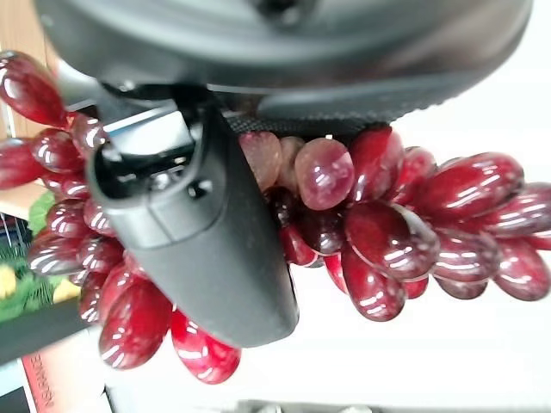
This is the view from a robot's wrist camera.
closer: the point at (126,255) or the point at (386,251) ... The point at (386,251).
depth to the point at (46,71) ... 100 millimetres.
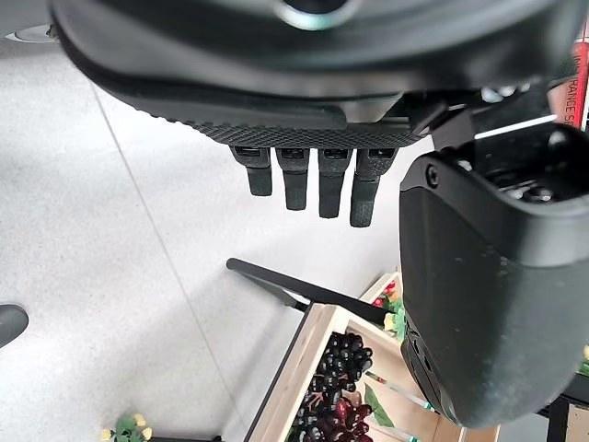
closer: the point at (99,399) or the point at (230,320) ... The point at (99,399).
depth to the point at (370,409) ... 466 millimetres.
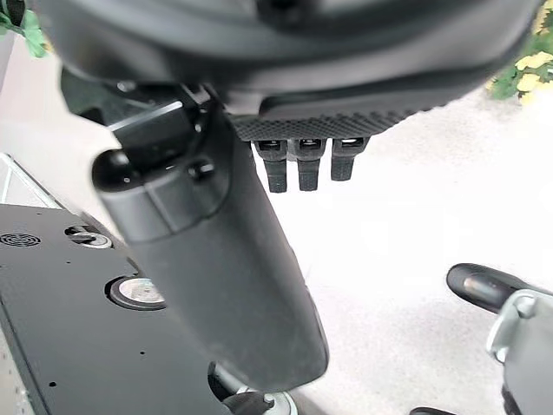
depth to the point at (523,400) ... 178 millimetres.
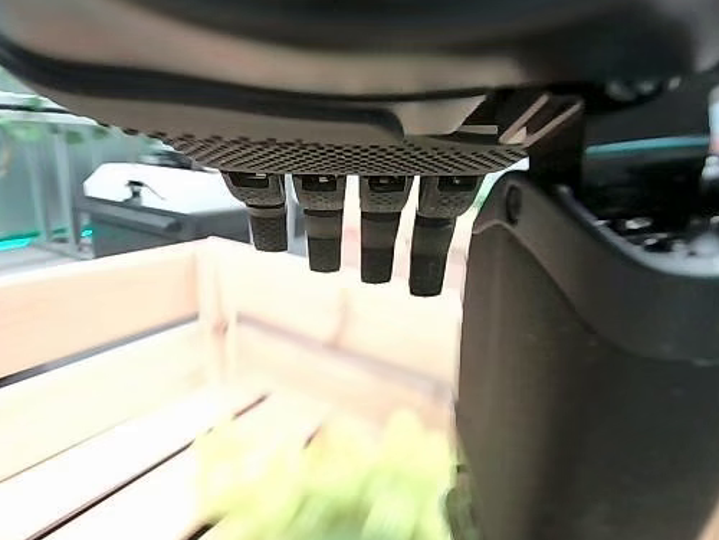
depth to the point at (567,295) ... 61 millimetres.
